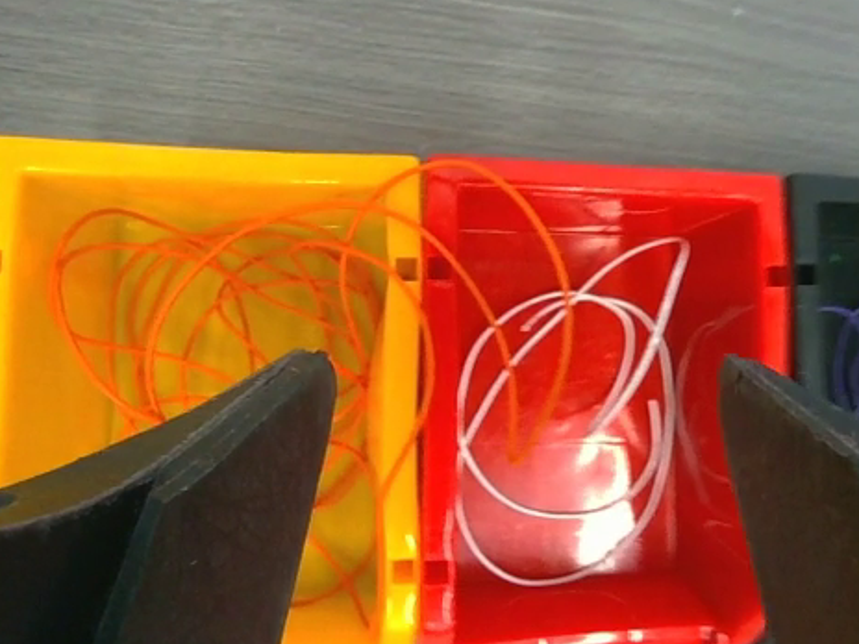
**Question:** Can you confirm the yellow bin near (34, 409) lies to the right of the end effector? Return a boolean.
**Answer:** false

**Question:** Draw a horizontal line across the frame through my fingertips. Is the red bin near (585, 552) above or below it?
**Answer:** below

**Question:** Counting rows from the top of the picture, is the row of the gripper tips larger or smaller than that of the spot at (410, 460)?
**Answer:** smaller

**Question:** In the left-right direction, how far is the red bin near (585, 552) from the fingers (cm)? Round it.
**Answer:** right by 2 centimeters

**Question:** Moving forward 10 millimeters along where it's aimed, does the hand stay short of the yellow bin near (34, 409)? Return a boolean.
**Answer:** true

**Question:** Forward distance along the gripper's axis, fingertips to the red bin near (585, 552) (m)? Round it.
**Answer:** ~0.02 meters

